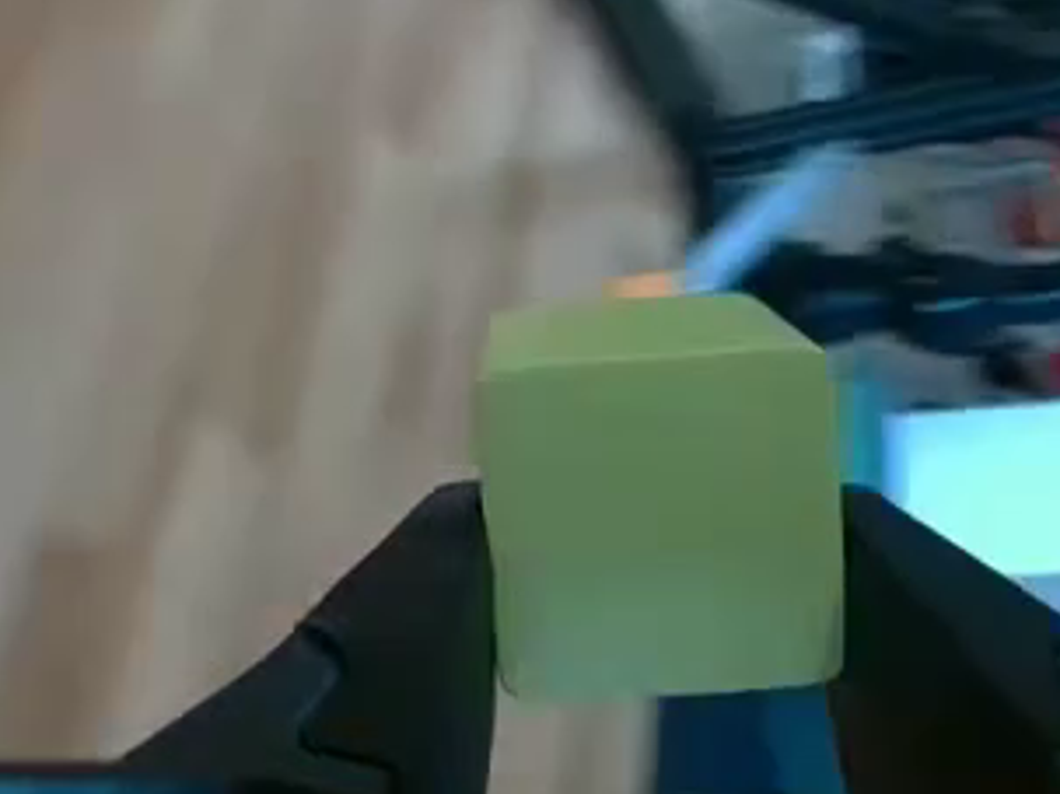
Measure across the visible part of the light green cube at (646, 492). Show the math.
Physical span: about 2.9 cm
Opposite edges: (486, 499), (842, 484)
Span in the image = sqrt((842 - 486)^2 + (499 - 484)^2) = 356 px
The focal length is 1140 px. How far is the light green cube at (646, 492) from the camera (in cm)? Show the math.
Distance = focal length * physical span / span in the image = 1140 * 2.9 / 356 = 9.3 cm
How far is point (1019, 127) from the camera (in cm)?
69.4
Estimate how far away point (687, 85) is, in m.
0.724
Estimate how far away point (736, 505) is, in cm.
9.1
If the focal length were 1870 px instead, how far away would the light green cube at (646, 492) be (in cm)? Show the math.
Distance = focal length * physical span / span in the image = 1870 * 2.9 / 356 = 15.2 cm
